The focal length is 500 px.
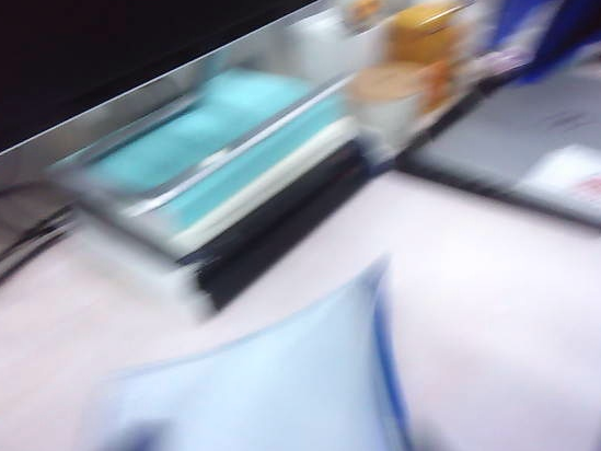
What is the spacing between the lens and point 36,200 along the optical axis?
1.826 ft

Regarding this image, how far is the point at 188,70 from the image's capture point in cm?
57.5

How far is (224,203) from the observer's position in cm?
47.2

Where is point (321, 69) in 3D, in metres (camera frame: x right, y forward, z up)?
(0.030, 0.717, 0.223)

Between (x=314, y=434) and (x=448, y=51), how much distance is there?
55.1 cm

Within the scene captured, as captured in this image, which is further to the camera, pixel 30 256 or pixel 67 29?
pixel 30 256

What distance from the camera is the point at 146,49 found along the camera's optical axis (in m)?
0.434

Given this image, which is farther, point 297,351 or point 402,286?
point 402,286

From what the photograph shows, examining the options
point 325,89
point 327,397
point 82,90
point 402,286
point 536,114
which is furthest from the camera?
point 536,114

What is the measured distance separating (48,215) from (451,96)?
0.560 meters

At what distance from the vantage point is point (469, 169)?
54.9 cm

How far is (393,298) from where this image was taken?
0.444m

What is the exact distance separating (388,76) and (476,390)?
42.1cm

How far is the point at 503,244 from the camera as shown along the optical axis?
1.578 feet

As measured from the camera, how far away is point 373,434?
1.123 feet

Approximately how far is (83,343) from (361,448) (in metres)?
0.261

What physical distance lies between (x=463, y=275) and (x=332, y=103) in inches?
9.77

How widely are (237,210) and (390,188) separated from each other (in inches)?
7.69

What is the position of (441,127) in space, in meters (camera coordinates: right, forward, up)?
(0.189, 0.660, 0.131)

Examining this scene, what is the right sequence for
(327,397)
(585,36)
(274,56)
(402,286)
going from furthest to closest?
(274,56) → (402,286) → (327,397) → (585,36)

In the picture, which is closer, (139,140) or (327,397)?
(327,397)

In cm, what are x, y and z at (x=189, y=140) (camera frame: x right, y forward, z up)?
(-11.3, 52.1, 8.7)

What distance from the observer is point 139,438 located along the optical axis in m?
0.365
